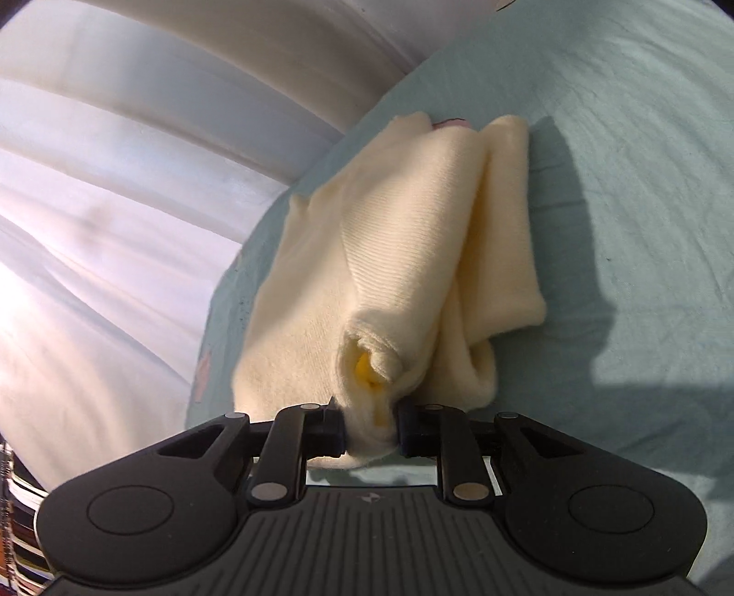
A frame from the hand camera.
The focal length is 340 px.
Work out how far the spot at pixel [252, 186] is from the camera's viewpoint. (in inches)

23.3 inches

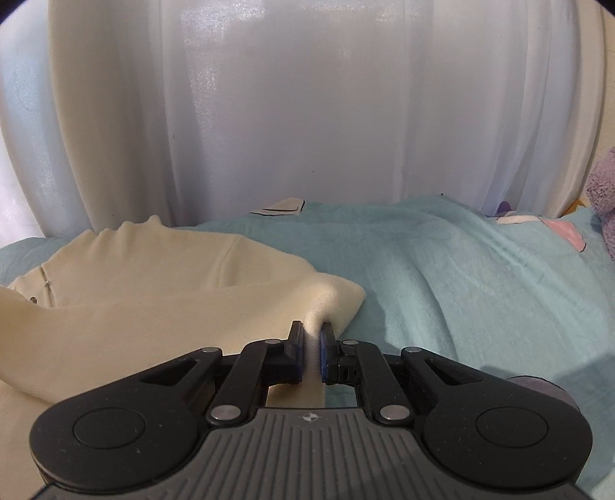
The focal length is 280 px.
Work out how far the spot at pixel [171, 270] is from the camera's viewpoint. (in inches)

9.2 inches

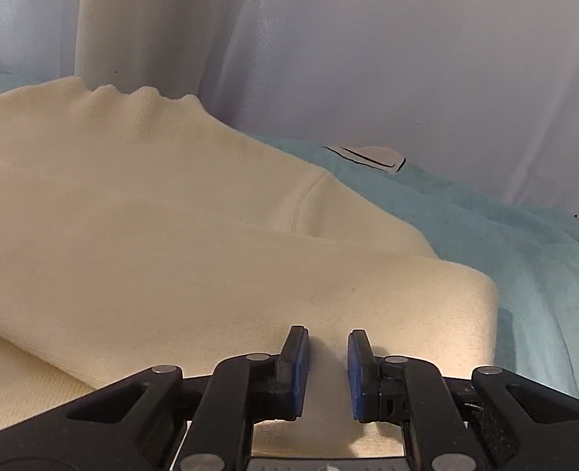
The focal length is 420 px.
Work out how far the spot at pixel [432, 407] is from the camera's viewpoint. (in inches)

2.8 inches

